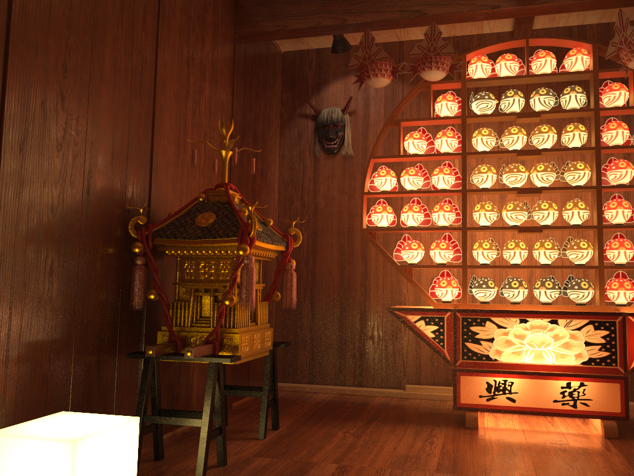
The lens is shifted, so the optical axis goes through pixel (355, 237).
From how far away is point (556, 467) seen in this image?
226 cm

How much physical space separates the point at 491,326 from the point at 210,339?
151 centimetres

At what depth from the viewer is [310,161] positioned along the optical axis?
13.4 feet

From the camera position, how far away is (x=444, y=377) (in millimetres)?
3720

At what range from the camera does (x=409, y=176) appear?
3.25 meters

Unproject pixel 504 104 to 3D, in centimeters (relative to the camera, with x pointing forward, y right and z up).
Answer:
(319, 87, 78)

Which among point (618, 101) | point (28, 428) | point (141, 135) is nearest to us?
point (28, 428)

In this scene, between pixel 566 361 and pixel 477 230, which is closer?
pixel 566 361

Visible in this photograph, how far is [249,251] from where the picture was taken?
7.40ft

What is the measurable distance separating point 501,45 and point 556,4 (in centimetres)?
37

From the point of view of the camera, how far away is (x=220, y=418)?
2.19m

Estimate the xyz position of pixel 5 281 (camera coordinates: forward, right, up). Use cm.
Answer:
(174, -111, -14)

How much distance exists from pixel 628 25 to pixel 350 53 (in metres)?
1.95

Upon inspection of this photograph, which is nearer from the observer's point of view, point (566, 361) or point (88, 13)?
point (88, 13)

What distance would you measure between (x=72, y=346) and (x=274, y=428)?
1.14 meters

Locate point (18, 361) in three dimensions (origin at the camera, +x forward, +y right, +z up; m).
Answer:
(1.79, -1.10, -0.40)

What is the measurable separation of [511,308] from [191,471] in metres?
1.85

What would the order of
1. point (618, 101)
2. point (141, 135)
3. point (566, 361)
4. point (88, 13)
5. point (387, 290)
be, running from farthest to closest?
point (387, 290), point (618, 101), point (566, 361), point (141, 135), point (88, 13)

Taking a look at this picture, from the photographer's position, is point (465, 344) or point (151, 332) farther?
point (465, 344)

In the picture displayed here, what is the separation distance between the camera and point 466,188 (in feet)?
10.4

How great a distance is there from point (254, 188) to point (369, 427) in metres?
1.72

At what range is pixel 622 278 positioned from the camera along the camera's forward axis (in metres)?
2.99

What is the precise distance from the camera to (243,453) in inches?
93.7
